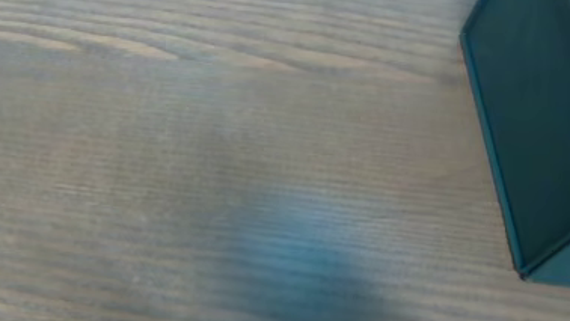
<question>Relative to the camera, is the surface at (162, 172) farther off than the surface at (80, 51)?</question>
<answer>No.</answer>
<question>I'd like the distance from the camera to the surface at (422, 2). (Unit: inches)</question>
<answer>Somewhere near 14.7 inches.</answer>
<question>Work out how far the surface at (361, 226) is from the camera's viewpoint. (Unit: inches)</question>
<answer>That's 9.6 inches.</answer>
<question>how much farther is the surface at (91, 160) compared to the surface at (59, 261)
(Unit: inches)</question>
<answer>It's 1.4 inches deeper.</answer>
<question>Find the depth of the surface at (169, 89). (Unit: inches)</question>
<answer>Somewhere near 11.0 inches.</answer>
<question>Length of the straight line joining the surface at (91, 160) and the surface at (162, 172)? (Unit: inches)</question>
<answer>About 1.5 inches.</answer>
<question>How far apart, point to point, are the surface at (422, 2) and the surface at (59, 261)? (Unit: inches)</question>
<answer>The distance is about 11.9 inches.</answer>
